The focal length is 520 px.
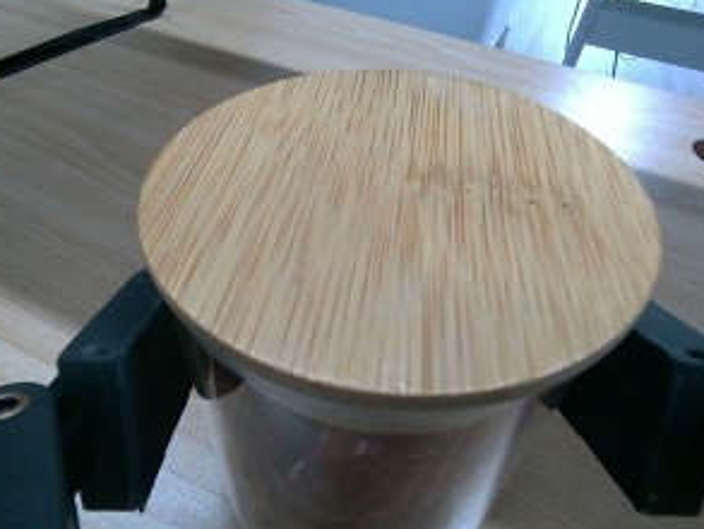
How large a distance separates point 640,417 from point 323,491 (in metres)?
0.046

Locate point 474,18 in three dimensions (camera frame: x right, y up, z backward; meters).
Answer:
(0.397, 0.805, -1.725)

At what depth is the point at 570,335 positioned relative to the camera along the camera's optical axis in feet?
0.189

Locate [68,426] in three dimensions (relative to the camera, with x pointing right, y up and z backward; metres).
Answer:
(-0.034, -0.019, -0.060)

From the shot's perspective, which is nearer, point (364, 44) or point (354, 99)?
point (354, 99)

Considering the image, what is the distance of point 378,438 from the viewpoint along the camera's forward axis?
0.187 ft

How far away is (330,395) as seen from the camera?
0.050 m

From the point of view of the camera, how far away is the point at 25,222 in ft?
0.633

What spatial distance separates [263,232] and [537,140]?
0.045 meters

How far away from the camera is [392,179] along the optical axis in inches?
2.80

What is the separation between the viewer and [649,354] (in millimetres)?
72

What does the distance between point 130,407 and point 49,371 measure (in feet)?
0.352

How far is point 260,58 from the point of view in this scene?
0.335 meters

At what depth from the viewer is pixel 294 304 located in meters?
0.055

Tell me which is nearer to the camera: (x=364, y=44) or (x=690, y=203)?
(x=690, y=203)

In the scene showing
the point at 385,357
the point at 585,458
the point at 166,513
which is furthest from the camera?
the point at 585,458

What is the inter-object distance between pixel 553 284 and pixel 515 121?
0.110 feet

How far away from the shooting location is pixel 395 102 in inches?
3.38

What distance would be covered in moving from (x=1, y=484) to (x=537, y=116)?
86 millimetres

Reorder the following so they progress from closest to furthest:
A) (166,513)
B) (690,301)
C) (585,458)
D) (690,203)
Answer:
(166,513) → (585,458) → (690,301) → (690,203)

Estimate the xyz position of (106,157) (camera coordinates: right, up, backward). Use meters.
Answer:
(-0.112, 0.049, -0.232)

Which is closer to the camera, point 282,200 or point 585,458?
point 282,200

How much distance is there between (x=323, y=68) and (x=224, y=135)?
0.279 m
